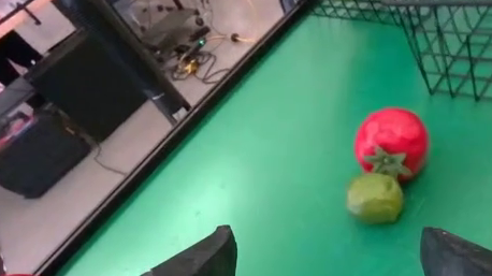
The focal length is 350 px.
Based on the image, is the yellow-green fruit at (375,199) more than 0.11 meters across? True or false?
False.

Relative to the red fruit at (391,142), how far left/right, up/down and forward/back is the yellow-green fruit at (375,199), using the camera's directions? Answer in meters.
left by 0.014, down by 0.049, back by 0.001

